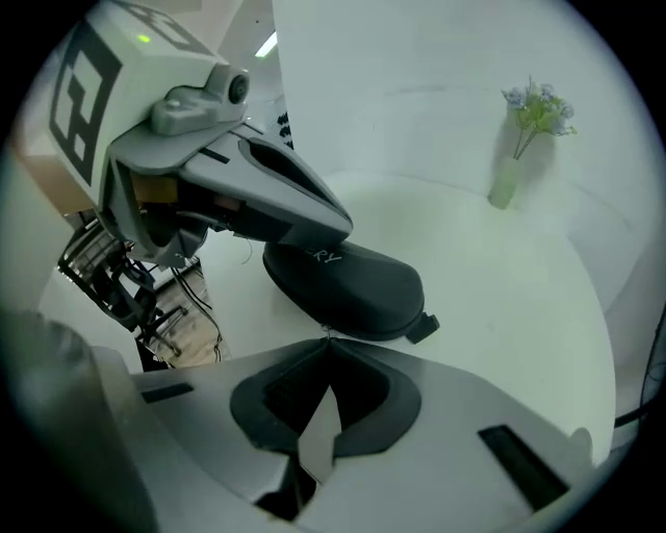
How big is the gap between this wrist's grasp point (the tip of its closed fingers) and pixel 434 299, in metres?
0.115

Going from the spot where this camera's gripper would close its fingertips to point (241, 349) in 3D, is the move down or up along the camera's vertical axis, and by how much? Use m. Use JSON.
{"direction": "down", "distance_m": 0.025}

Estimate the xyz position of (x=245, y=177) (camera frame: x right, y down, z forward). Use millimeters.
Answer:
(-39, -38, 60)

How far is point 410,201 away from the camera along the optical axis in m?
0.313

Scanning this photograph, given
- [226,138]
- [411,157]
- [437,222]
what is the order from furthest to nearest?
1. [411,157]
2. [437,222]
3. [226,138]

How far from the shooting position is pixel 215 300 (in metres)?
0.163

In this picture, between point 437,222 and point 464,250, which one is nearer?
point 464,250

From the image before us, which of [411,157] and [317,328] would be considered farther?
[411,157]

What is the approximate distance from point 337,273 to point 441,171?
510mm

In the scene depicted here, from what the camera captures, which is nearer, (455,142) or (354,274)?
(354,274)

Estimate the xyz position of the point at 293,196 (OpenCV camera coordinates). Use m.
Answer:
(-0.020, -0.034, 0.076)

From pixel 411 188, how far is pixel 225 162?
1.425 feet

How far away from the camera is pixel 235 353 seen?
0.116 metres

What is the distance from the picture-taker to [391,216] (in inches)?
10.68

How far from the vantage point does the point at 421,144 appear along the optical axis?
1.208 ft

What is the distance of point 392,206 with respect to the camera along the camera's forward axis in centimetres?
30.0

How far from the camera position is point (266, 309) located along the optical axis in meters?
0.150

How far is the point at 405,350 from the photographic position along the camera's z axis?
4.32 inches

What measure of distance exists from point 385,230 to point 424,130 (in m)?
0.397

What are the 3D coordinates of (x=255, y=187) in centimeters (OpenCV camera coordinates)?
(-3.4, -3.3, 6.2)

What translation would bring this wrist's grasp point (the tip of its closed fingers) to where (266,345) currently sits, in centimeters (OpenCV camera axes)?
(-5.0, 1.9, 1.6)

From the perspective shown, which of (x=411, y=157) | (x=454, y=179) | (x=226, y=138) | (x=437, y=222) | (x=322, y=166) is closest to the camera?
(x=226, y=138)

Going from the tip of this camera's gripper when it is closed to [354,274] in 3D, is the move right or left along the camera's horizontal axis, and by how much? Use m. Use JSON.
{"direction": "right", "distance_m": 0.020}

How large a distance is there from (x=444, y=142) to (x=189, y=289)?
7.427 feet

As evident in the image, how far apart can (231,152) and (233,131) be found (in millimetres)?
26

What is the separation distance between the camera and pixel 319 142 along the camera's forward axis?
642 millimetres

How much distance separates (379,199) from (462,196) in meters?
0.232
